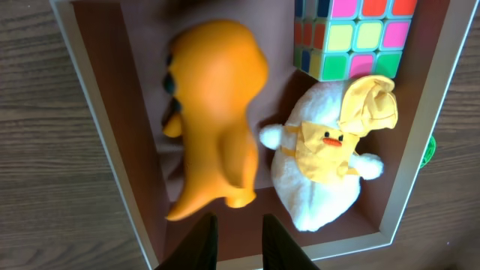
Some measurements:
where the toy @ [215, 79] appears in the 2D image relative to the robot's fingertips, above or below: above
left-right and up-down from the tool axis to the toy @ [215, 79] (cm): left 1.4, up 4.0
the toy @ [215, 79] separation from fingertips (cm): 8.2
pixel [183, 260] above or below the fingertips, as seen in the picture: below
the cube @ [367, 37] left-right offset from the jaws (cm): right 8.0
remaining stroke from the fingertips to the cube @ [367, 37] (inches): 3.6
